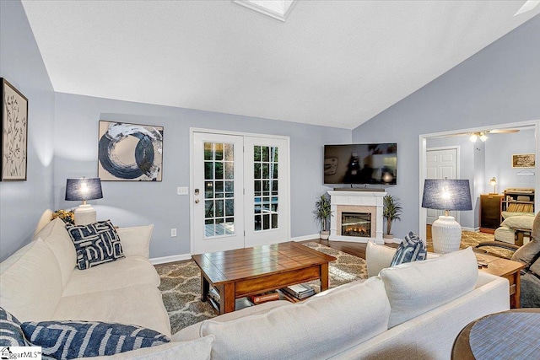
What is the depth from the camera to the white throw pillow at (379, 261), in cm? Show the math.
Edges: (369, 240), (369, 277)
Physical size parallel to the image plane ≈ 28.0 cm
Apparent size = 277 − 240 = 37 px
Focal length ≈ 260 px
Depth = focal length × physical size ÷ apparent size = 260 × 28.0 ÷ 37 = 196.8 cm
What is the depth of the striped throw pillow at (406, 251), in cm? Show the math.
Edges: (393, 256), (427, 256)
Physical size parallel to the image plane ≈ 20.2 cm
Apparent size = 427 − 393 = 34 px
Depth = focal length × physical size ÷ apparent size = 260 × 20.2 ÷ 34 = 154.5 cm
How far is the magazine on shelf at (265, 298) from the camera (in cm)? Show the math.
Edges: (249, 300), (279, 294)
Physical size parallel to the image plane ≈ 26.1 cm
Apparent size = √((279 − 249)² + (300 − 294)²) = 31 px
Depth = focal length × physical size ÷ apparent size = 260 × 26.1 ÷ 31 = 218.9 cm
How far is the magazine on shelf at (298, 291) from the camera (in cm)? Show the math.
Edges: (283, 293), (313, 288)
Physical size parallel to the image plane ≈ 26.7 cm
Apparent size = √((313 − 283)² + (293 − 288)²) = 30 px
Depth = focal length × physical size ÷ apparent size = 260 × 26.7 ÷ 30 = 231.4 cm
